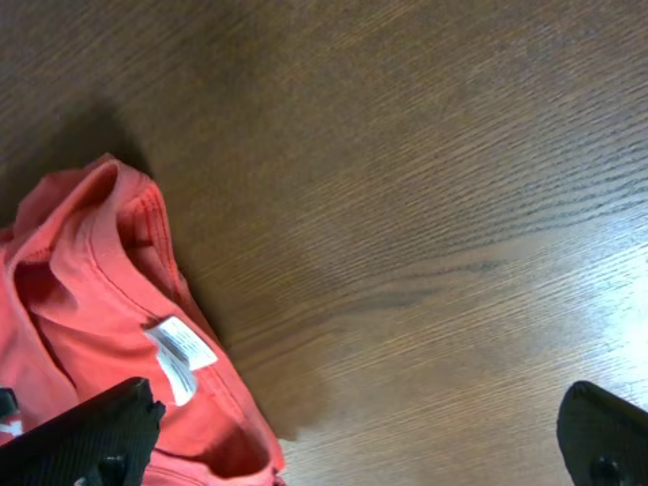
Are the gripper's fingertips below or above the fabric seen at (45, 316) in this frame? The gripper's fingertips appear below the fabric seen at (45, 316) in the frame.
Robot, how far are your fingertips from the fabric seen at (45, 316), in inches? From the end effector fingertips to the fabric it is 7.4 inches.
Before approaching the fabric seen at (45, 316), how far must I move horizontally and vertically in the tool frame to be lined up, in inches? In gripper coordinates, pointing the fingers straight at the fabric seen at (45, 316) calls for a shift of 5.9 inches left and 1.9 inches down.
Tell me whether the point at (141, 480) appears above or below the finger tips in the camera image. The point at (141, 480) appears below the finger tips in the camera image.
